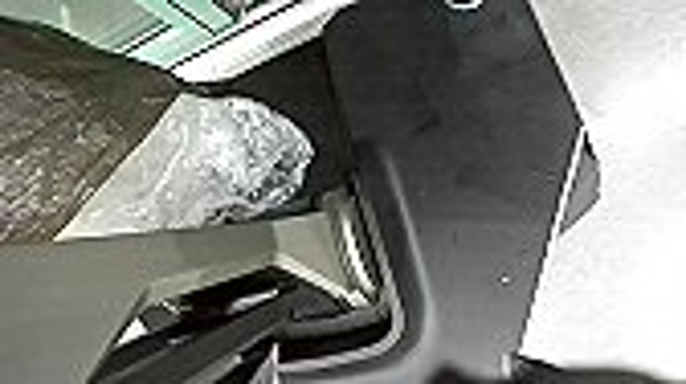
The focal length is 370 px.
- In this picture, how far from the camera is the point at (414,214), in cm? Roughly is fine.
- about 38 centimeters
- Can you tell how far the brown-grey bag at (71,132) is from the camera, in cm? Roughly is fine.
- about 24 centimeters
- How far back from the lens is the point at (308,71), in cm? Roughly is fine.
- about 46 centimeters
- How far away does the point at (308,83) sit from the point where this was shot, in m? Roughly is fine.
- about 0.46 meters
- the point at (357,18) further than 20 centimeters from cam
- yep
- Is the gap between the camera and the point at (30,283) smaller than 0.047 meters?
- nope
